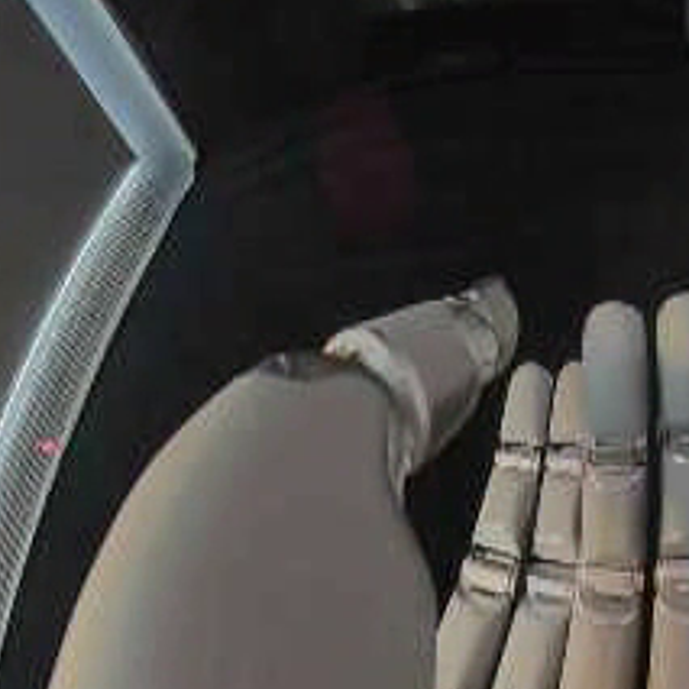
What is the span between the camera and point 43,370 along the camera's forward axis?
56.04 inches

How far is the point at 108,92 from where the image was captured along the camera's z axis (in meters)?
1.67

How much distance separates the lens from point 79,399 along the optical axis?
4.757 feet

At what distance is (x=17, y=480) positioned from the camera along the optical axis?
4.167ft

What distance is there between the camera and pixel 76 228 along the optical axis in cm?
162.9

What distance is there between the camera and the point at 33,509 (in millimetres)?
1271

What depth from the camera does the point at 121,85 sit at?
171.6cm

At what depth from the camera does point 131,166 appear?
1831 millimetres

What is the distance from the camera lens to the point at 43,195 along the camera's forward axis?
4.872 feet

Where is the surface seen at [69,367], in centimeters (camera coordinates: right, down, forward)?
(-101.6, 2.5, 146.8)
